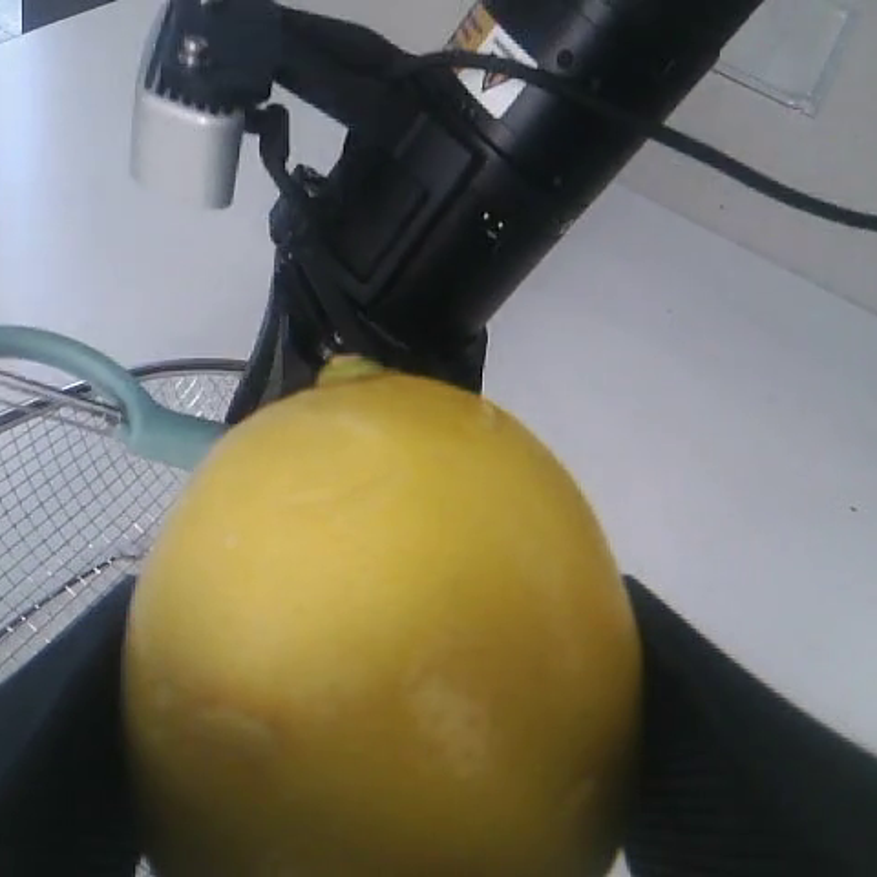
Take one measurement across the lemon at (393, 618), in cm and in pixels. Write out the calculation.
Physical span ~ 5.1 cm
Endpoints: (130, 618), (633, 618)
Span in pixels = 633 - 130 = 503 px
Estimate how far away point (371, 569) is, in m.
0.082
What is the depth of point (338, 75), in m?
0.245
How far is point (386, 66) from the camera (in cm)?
24.5
